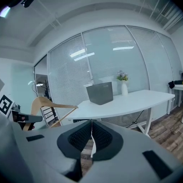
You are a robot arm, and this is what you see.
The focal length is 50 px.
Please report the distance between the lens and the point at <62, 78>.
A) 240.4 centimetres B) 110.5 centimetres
B)
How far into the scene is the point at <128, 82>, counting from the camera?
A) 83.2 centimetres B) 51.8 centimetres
A)
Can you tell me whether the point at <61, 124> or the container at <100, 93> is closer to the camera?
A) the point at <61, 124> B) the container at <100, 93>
B)
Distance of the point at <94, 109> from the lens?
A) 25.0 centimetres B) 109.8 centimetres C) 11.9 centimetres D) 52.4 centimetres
D)
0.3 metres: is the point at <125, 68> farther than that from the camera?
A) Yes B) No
A)
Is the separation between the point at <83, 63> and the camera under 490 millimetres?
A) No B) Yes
A)
